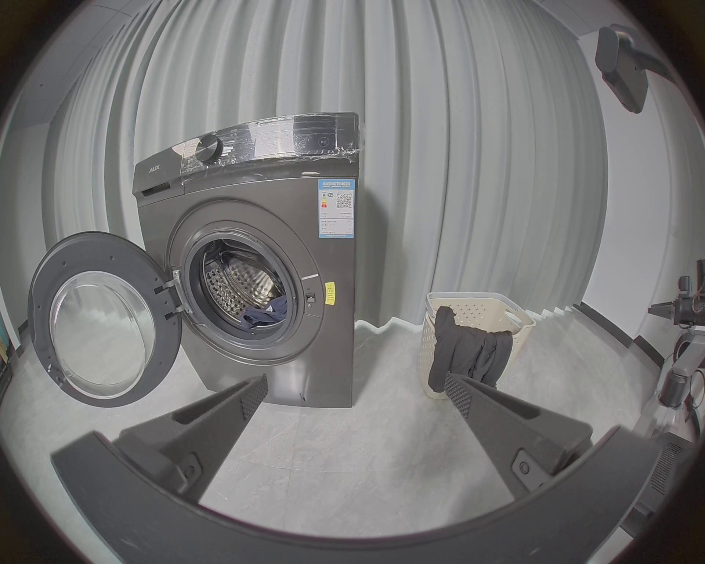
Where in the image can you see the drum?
(246, 279)

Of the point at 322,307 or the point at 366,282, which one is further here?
the point at 366,282

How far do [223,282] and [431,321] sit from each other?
28.99 inches

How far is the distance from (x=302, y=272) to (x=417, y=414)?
25.34 inches

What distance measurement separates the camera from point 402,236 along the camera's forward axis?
3.174 ft

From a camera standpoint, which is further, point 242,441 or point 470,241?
point 470,241

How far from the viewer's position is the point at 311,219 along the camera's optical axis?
353mm

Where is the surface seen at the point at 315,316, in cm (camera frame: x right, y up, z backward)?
(-8.7, -8.4, -45.0)

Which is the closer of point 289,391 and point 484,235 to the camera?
point 289,391

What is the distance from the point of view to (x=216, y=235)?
1.194 ft

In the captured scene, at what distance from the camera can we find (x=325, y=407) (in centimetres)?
60.5

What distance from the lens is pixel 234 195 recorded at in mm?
329

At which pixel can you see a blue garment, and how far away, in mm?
(265, 313), 583 mm

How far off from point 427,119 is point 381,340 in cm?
113.3

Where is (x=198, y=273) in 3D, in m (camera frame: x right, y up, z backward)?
(-0.436, 0.023, -0.450)

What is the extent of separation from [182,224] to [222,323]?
0.31 meters

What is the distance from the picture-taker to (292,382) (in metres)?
0.54

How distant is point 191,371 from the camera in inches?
26.65

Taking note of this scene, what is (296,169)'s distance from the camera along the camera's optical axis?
31.2 cm
